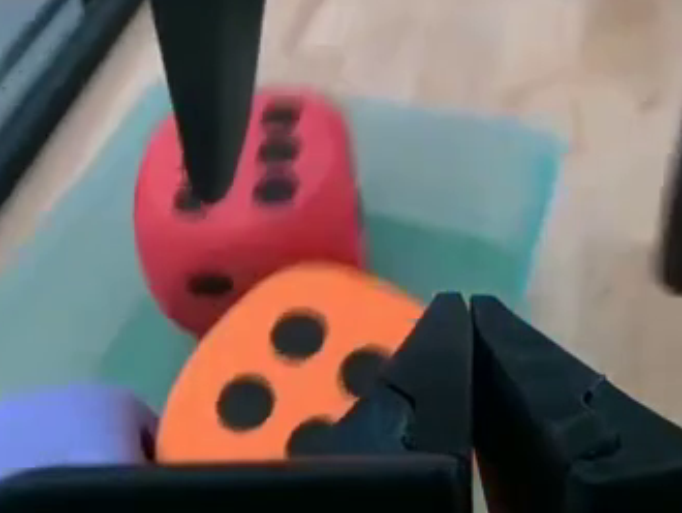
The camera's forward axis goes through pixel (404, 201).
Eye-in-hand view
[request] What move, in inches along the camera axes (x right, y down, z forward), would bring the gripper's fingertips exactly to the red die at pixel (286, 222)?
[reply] (-2.0, -0.5, 4.6)
